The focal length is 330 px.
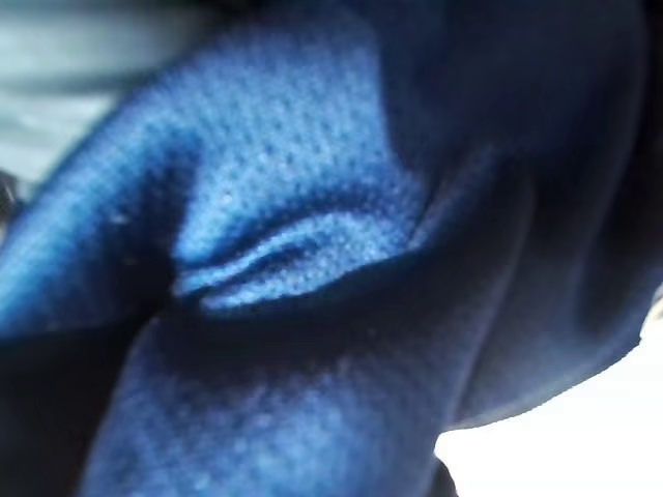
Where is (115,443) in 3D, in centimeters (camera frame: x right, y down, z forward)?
(-3.0, 2.7, 4.9)

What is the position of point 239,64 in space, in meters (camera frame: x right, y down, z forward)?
(-0.014, -0.036, 0.059)

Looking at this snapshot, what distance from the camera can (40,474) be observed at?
49 mm

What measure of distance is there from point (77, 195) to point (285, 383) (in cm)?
4.9

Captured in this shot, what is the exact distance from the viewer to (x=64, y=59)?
0.054 metres

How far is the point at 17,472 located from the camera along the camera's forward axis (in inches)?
2.03

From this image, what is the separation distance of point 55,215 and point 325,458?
0.197 ft

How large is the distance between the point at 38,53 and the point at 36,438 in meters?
0.062

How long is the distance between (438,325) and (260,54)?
0.058 m

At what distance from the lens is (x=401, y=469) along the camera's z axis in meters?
0.050

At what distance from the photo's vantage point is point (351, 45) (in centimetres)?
6.1

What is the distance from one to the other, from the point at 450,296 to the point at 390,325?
0.013 metres

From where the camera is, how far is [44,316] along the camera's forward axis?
58 millimetres

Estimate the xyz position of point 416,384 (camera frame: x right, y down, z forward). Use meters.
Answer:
(0.016, 0.020, 0.053)

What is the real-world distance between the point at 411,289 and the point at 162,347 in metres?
0.046

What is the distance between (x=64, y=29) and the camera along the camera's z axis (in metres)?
0.051

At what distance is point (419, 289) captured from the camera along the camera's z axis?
6.1 cm

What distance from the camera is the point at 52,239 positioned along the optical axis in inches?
2.26
